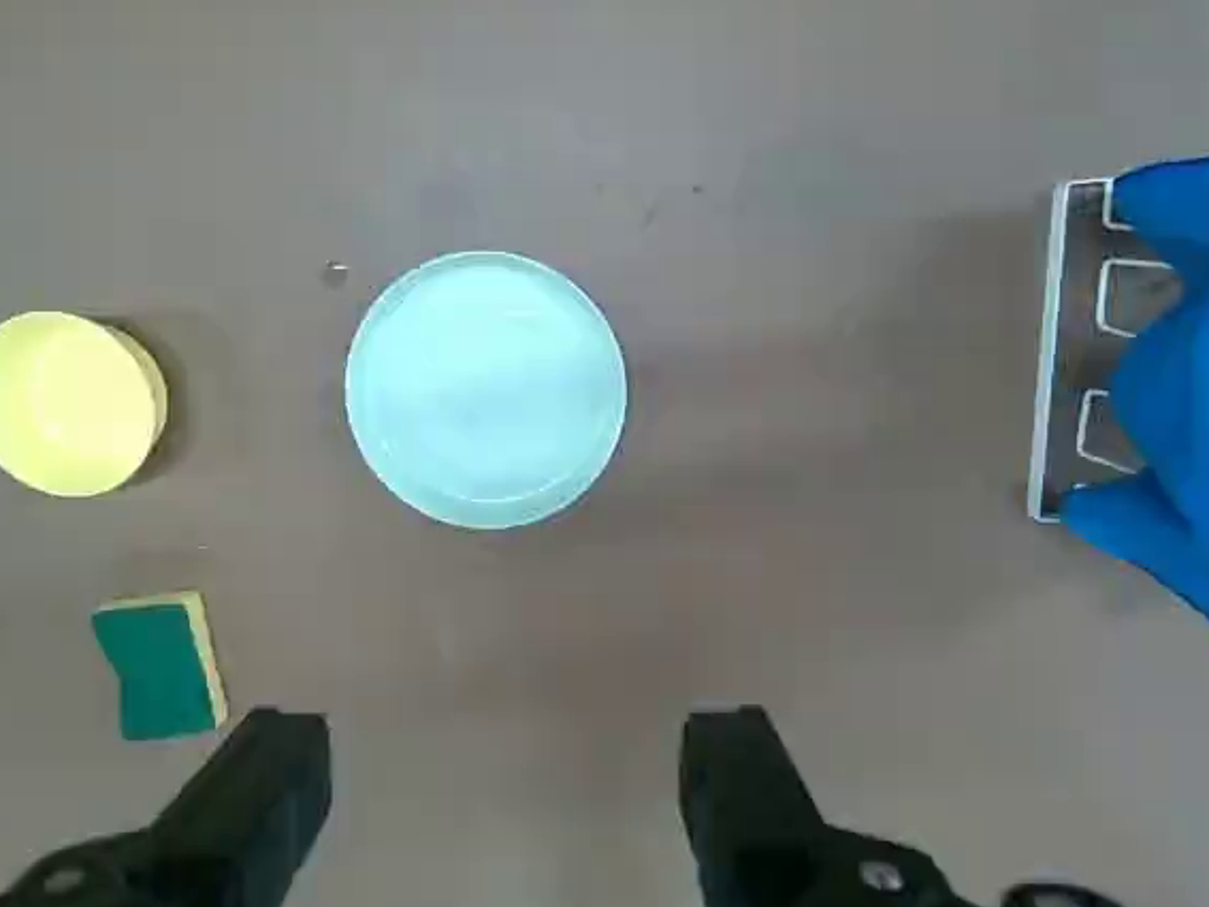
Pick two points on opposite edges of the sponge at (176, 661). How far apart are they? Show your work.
Actual size ≈ 6.8 cm
Opposite edges: (118, 676), (211, 653)
Apparent size = √((211 − 118)² + (676 − 653)²) = 96 px
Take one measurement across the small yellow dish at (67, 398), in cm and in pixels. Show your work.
Actual size ≈ 11.6 cm
Opposite edges: (32, 488), (91, 323)
Apparent size = √((91 − 32)² + (488 − 323)²) = 175 px
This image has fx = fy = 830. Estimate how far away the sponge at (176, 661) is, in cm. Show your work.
Depth = focal length × actual size ÷ apparent size = 830 × 6.8 ÷ 96 = 58.8 cm
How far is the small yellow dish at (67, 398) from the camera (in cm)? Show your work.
Depth = focal length × actual size ÷ apparent size = 830 × 11.6 ÷ 175 = 55.0 cm
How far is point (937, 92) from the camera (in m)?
0.508
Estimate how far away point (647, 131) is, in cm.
51.4
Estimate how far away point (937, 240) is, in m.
0.531
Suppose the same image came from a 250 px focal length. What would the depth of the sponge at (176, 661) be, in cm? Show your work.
Depth = focal length × actual size ÷ apparent size = 250 × 6.8 ÷ 96 = 17.7 cm
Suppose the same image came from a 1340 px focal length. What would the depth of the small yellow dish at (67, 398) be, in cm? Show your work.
Depth = focal length × actual size ÷ apparent size = 1340 × 11.6 ÷ 175 = 88.8 cm
